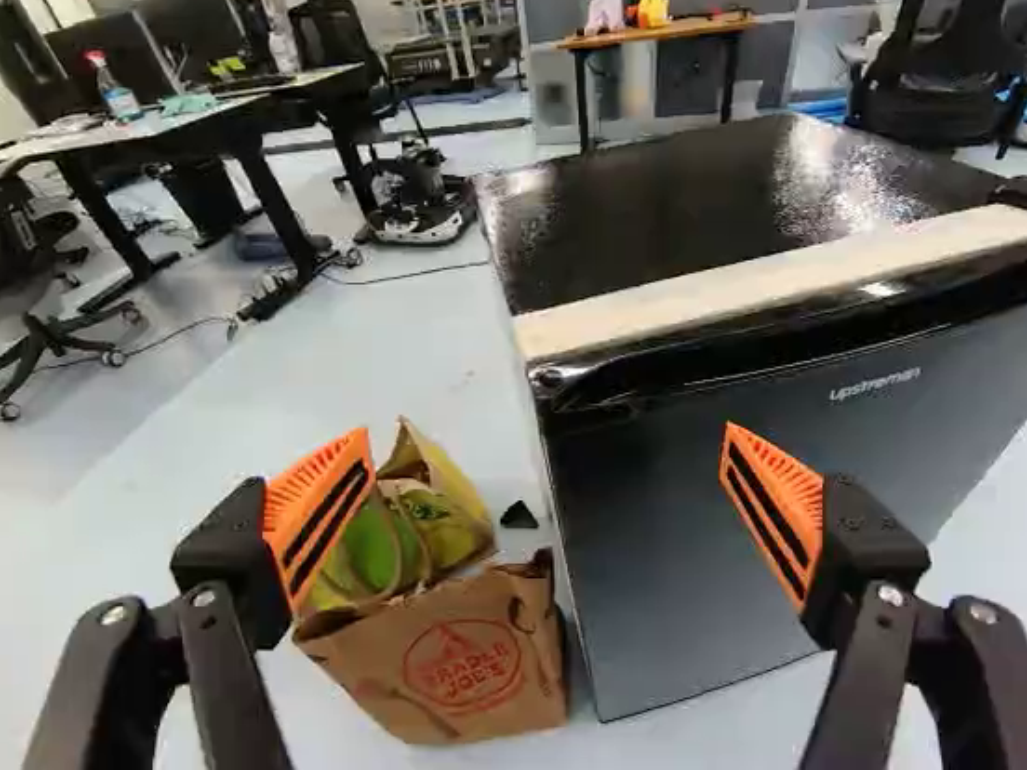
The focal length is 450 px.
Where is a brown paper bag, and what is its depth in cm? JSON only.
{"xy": [453, 663], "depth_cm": 66.8}
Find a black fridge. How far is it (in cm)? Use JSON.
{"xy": [899, 380], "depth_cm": 30.9}
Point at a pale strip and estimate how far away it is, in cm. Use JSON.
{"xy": [704, 296], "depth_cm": 29.3}
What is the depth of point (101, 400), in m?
1.598
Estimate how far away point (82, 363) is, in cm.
181.7
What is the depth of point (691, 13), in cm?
258.4
